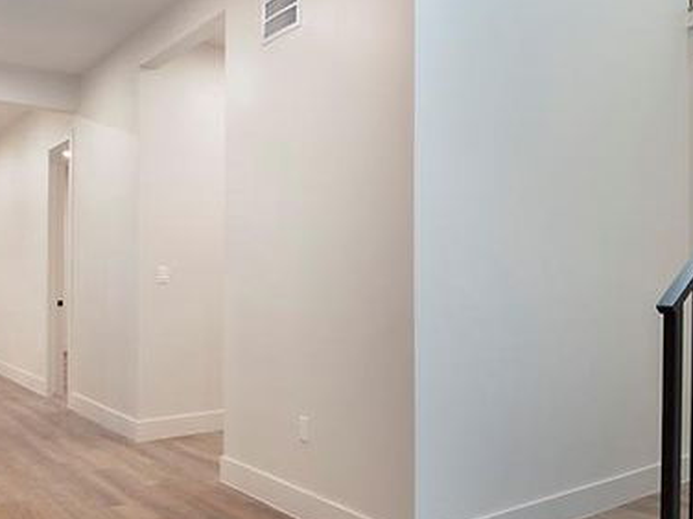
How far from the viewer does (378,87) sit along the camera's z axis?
312 centimetres

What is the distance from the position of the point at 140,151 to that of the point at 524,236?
320 centimetres

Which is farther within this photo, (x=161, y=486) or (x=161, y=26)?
(x=161, y=26)

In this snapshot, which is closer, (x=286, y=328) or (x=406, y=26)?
(x=406, y=26)

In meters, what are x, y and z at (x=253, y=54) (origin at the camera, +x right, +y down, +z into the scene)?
(-0.43, -1.05, 4.11)

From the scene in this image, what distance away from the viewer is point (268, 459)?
392cm

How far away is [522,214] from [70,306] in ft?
15.3

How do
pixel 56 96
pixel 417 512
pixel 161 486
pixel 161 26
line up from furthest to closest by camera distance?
pixel 56 96, pixel 161 26, pixel 161 486, pixel 417 512

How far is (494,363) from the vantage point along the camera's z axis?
10.3ft

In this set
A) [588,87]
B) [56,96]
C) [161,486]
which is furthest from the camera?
[56,96]

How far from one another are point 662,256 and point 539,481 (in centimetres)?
141

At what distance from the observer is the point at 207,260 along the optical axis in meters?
5.82

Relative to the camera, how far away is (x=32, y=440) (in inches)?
227

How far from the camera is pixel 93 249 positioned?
641cm

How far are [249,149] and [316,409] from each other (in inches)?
55.9

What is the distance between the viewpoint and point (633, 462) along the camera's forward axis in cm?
363

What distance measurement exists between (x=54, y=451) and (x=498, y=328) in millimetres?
3432

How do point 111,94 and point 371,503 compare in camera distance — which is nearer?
point 371,503

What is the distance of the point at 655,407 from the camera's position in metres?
3.74

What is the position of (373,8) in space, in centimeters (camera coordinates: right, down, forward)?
(13, -103, 318)

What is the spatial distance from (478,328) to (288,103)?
4.81 feet

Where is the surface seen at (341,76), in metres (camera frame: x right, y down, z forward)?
(0.01, -0.79, 3.37)

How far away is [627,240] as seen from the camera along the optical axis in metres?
3.65
